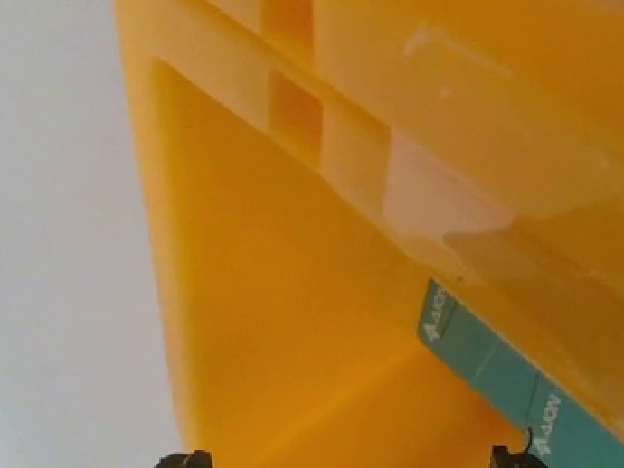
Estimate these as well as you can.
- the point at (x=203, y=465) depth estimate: 10 centimetres.
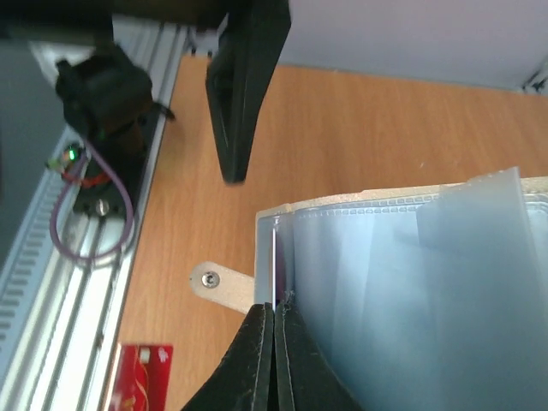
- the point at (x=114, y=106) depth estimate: 34 centimetres.
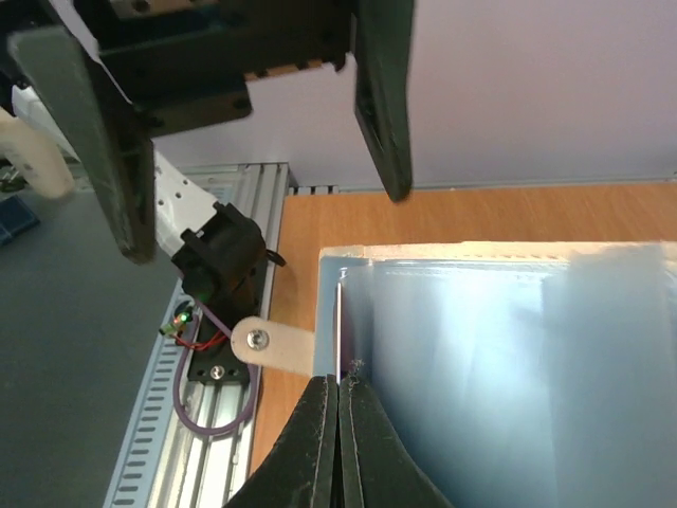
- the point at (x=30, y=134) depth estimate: 61 centimetres.
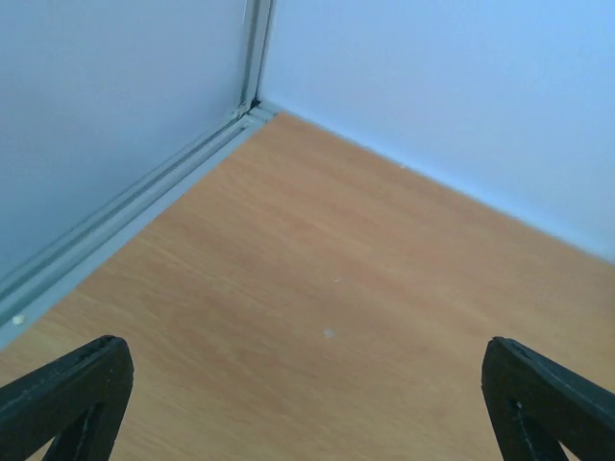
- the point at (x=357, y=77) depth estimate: 53 centimetres.
